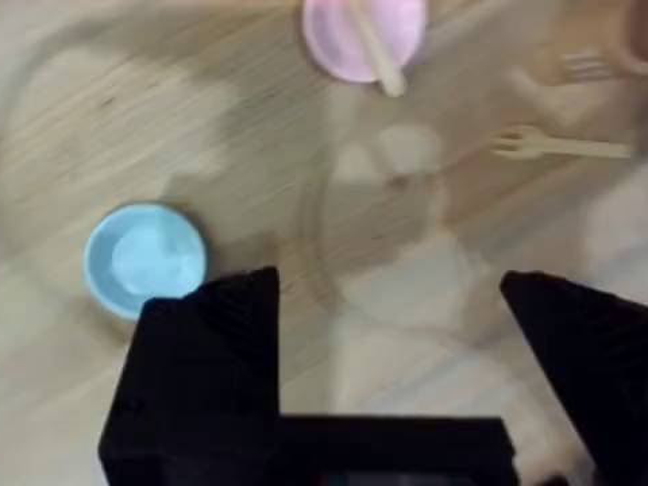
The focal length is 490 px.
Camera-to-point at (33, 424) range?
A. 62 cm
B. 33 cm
B
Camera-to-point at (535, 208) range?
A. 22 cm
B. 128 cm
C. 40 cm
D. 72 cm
C
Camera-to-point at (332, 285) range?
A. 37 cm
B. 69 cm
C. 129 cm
A
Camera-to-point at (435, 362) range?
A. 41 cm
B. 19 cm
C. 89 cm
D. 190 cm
A
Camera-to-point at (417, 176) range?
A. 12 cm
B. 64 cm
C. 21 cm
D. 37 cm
D
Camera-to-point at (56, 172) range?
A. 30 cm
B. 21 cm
A
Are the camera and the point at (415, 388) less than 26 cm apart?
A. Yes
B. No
B
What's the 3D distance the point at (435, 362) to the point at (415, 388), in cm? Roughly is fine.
3 cm
